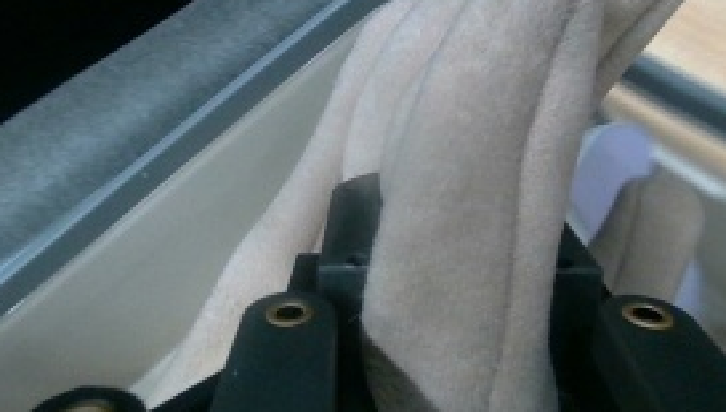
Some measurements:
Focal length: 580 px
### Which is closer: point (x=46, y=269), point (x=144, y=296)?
point (x=46, y=269)

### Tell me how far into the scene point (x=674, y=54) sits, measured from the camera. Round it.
26 cm

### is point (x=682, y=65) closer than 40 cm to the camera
yes

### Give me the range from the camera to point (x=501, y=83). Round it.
8 cm

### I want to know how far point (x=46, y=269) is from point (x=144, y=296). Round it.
4 cm

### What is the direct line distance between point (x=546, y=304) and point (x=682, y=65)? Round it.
23 cm

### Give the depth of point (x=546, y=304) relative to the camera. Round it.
8 cm

